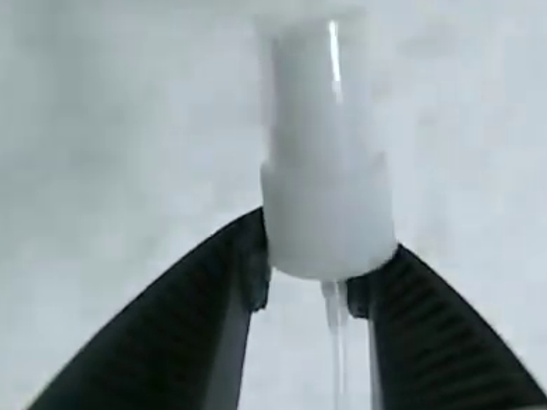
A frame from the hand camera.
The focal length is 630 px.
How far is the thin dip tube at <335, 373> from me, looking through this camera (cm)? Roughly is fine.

About 22 cm from the camera.

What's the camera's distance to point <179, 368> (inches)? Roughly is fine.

Approximately 4 in.

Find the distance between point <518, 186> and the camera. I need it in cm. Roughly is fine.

The camera is 20 cm from point <518, 186>.

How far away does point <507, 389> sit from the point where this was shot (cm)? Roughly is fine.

Point <507, 389> sits about 9 cm away.

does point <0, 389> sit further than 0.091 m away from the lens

Yes

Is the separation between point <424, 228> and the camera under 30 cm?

Yes

